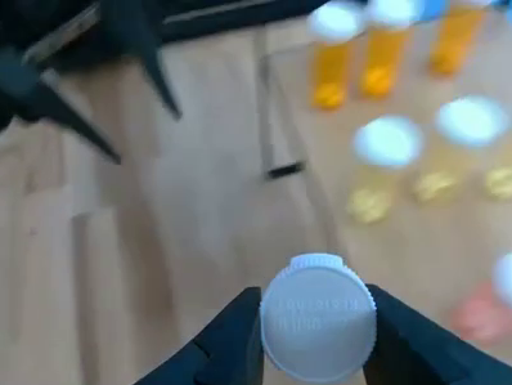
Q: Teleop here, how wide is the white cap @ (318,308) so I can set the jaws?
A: Approx. 2.4 cm.
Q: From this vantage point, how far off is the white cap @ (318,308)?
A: Approx. 8.9 cm.
